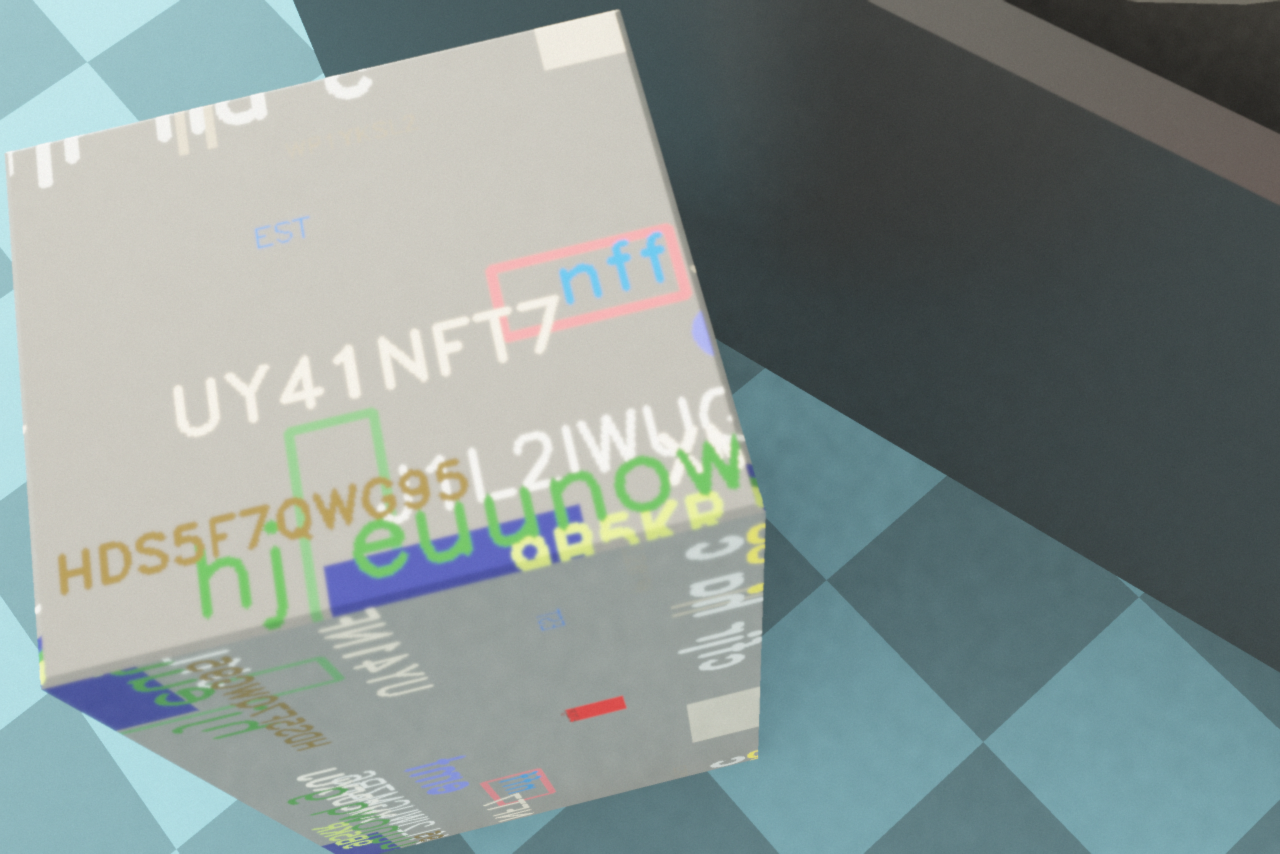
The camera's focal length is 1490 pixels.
What's the distance between the surface at column 481, row 850 and the box at column 389, row 444? (in cm) Use a full sentence.
=> Measured in 3D, the distance from the surface at column 481, row 850 to the box at column 389, row 444 is 13.0cm.
What's the distance between the surface at column 96, row 247 and the surface at column 1270, row 10? (in cm) Use a full sentence.
=> Measured in 3D, the distance from the surface at column 96, row 247 to the surface at column 1270, row 10 is 16.1cm.
What's the distance between the surface at column 1206, row 574 and the surface at column 973, row 415? (in cm) Use a full sentence.
=> Measured in 3D, the distance from the surface at column 1206, row 574 to the surface at column 973, row 415 is 4.8cm.
